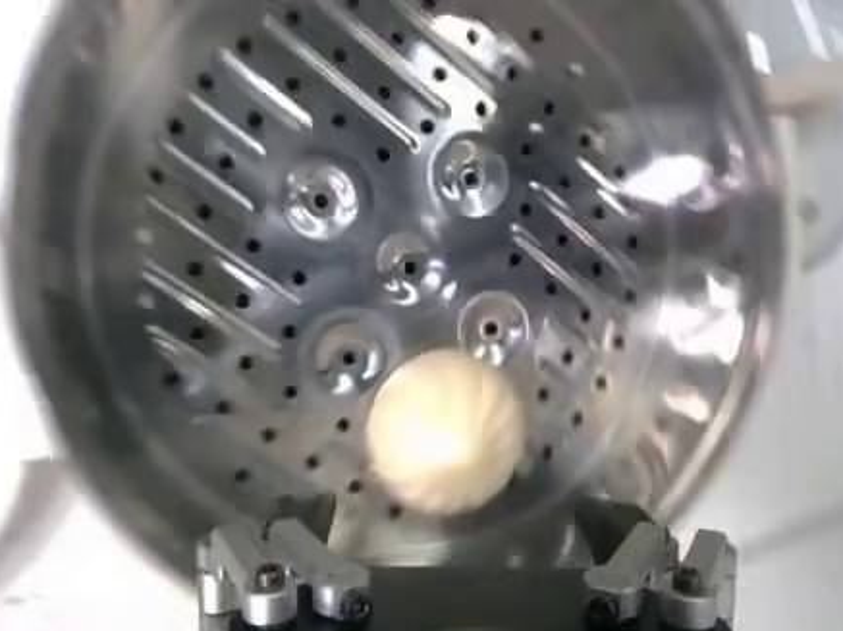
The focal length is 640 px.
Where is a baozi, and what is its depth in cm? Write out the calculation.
Position in the image: (446, 433)
Endpoints: (386, 492), (503, 375)
Apparent span = √((503 - 386)² + (492 - 375)²) = 165 px
True span ≈ 7.7 cm
Depth = focal length · true span / apparent span = 640 · 7.7 / 165 = 29.9 cm
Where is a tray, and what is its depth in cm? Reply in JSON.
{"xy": [384, 195], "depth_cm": 29.9}
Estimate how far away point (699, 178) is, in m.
0.304
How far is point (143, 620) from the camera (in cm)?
44.6
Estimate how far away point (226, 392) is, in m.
0.292
